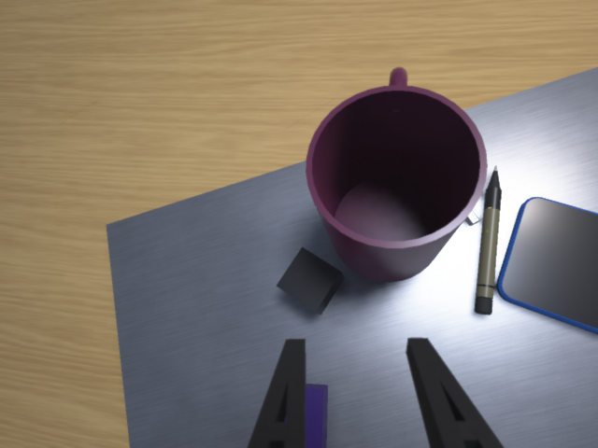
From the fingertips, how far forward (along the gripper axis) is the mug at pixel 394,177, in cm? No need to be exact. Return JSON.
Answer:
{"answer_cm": 21}
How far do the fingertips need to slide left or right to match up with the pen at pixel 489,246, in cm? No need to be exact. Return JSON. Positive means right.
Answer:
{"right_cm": 11}
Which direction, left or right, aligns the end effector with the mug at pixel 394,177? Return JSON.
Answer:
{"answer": "right"}
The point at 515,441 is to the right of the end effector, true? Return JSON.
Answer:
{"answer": true}
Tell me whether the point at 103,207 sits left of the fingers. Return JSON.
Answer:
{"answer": true}
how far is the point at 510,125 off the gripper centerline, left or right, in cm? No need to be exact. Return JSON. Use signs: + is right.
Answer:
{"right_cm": 14}
